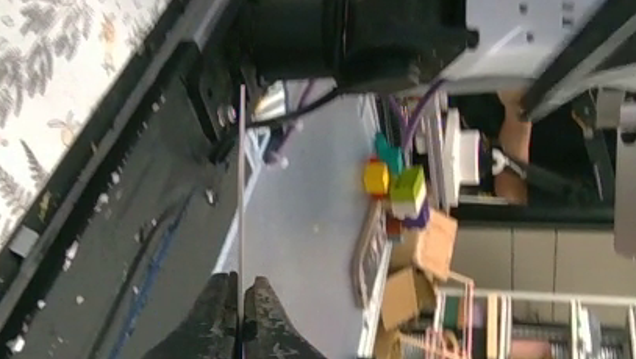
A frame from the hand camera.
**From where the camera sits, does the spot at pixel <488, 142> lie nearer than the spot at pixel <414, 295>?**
Yes.

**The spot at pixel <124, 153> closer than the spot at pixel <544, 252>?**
Yes.

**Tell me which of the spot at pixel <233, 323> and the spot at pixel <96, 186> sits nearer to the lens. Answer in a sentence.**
The spot at pixel <233, 323> sits closer.

